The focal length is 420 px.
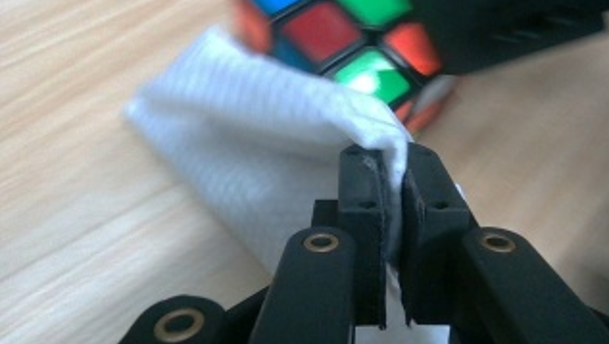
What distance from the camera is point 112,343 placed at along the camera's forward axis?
0.13m

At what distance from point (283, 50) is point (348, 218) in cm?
5.1

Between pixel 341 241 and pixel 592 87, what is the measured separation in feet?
0.55

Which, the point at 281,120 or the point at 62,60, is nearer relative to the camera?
the point at 281,120

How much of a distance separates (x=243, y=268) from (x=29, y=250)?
0.07m

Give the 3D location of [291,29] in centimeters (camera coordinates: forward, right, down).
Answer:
(9.9, -0.3, -3.4)

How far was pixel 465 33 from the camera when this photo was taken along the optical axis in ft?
0.27

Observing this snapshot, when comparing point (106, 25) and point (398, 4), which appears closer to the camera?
point (398, 4)

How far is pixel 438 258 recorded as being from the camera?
0.237 feet

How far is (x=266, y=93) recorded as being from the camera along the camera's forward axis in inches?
3.66

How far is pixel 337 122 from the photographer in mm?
84

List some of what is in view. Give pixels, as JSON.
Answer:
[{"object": "wipe", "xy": [256, 139]}]

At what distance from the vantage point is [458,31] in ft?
0.27

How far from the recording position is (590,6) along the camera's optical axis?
2.75 inches

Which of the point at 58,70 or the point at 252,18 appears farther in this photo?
the point at 58,70

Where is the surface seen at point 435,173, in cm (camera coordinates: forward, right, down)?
(8.1, 2.6, 0.0)

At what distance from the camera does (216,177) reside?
0.12 metres

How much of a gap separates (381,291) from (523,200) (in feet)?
0.34
